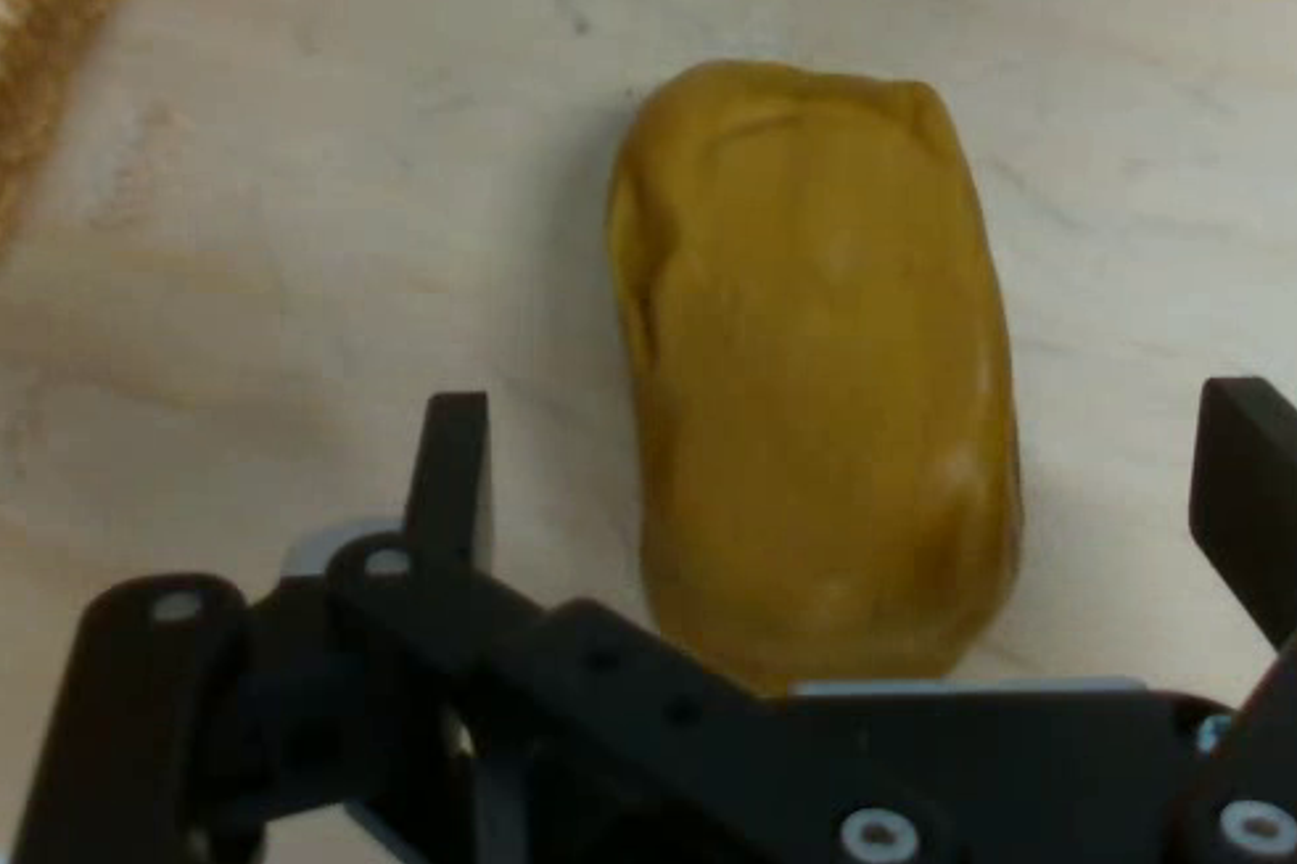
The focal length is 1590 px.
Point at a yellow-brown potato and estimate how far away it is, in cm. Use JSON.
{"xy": [814, 384], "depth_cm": 20.6}
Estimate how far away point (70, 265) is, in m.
0.257
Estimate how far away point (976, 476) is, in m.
0.203
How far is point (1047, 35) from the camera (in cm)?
26.8
